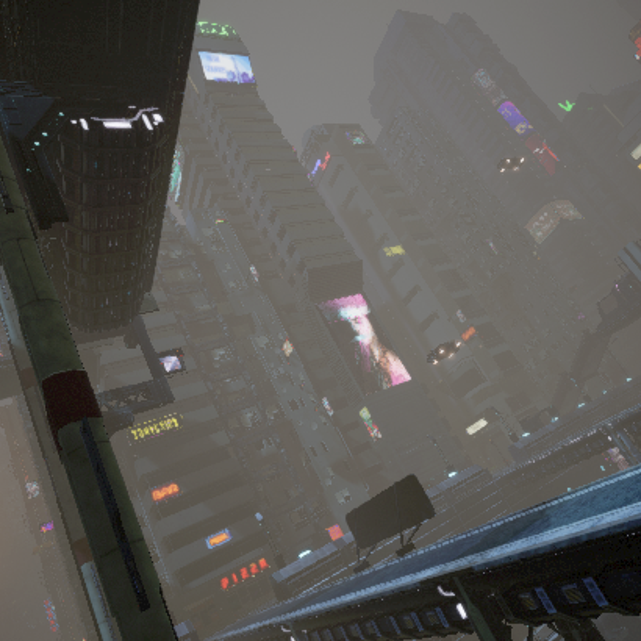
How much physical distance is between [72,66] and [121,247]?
709 centimetres

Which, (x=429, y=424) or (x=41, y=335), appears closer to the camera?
(x=41, y=335)

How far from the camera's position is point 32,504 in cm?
7556

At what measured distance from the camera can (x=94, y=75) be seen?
52.6ft

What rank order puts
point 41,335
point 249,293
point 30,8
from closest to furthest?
point 41,335 → point 30,8 → point 249,293

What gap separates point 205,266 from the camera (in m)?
67.3

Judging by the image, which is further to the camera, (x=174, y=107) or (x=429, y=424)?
(x=429, y=424)

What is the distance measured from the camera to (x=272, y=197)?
71556mm

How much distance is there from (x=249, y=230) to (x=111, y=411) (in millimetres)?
51154

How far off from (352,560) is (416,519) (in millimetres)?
19282

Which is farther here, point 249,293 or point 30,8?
point 249,293

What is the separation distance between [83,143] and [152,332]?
40181 millimetres

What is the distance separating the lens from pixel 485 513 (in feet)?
148

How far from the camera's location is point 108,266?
847 inches

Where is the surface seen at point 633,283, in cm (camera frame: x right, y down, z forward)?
(3986, -443, 6332)

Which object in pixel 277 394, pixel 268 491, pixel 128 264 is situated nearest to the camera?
pixel 128 264

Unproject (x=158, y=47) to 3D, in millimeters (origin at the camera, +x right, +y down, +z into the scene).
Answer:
(-4987, -8345, 16246)

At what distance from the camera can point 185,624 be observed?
32586mm

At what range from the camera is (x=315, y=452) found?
56.5 m

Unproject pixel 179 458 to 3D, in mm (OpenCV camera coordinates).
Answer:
(-13563, 13448, 47420)

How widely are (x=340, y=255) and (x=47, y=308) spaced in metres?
60.5

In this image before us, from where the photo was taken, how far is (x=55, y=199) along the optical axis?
43.7 feet

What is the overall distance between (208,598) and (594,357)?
2212 inches
